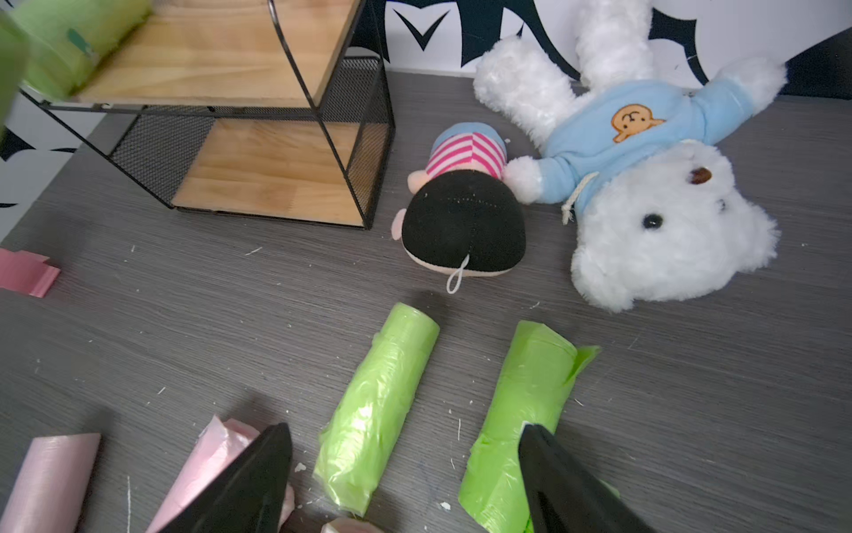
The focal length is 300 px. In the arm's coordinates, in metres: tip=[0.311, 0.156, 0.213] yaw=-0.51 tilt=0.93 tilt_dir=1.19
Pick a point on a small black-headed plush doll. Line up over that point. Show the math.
Small black-headed plush doll: pixel (459, 226)
Where the gripper would land: (449, 431)
Gap right in the image ≈ 0.022 m
Gap up in the image ≈ 0.143 m
Image right, in the arm's axes = (cos(yaw), sin(yaw)) = (cos(-0.51), sin(-0.51)) = (0.873, -0.488)
Image up, in the arm's axes = (-sin(yaw), cos(yaw)) = (0.488, 0.873)
Move = gap right * image right + gap up * image up = 0.022 * (0.873, -0.488) + 0.143 * (0.488, 0.873) = (0.089, 0.114) m
New position = tip + move = (0.311, 0.156) + (0.089, 0.114) = (0.400, 0.270) m
Distance to move = sqrt(0.089^2 + 0.114^2) = 0.145 m
Lined up before moving (within 0.02 m)? 0.145 >= 0.02, so no
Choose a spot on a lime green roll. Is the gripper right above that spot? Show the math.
Lime green roll: pixel (75, 30)
Where the gripper would land: (449, 431)
Gap right in the image ≈ -0.286 m
Gap up in the image ≈ 0.279 m
Image right, in the arm's axes = (cos(yaw), sin(yaw)) = (cos(-0.51), sin(-0.51)) = (0.873, -0.488)
Image up, in the arm's axes = (-sin(yaw), cos(yaw)) = (0.488, 0.873)
Move = gap right * image right + gap up * image up = -0.286 * (0.873, -0.488) + 0.279 * (0.488, 0.873) = (-0.114, 0.383) m
New position = tip + move = (0.311, 0.156) + (-0.114, 0.383) = (0.197, 0.539) m
Distance to move = sqrt((-0.114)^2 + 0.383^2) = 0.400 m
Lined up (within 0.02 m)? 0.400 >= 0.02, so no
